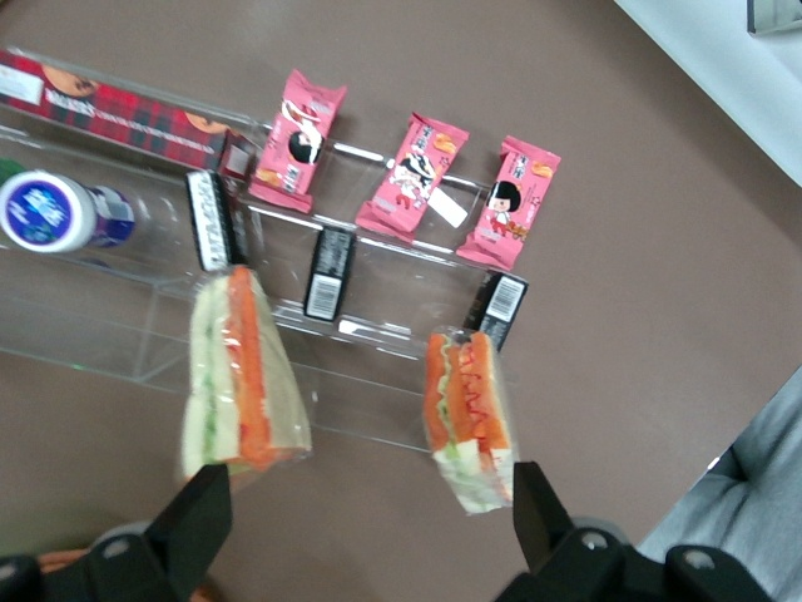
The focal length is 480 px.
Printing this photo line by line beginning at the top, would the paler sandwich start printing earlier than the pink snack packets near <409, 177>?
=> No
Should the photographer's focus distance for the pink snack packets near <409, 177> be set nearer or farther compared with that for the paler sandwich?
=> Farther
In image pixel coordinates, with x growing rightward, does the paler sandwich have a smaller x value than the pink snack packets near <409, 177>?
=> Yes
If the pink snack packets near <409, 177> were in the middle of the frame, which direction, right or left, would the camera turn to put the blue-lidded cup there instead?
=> Left
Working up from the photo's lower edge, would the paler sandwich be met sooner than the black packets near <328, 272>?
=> Yes
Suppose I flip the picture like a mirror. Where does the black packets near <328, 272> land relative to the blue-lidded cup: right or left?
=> Left
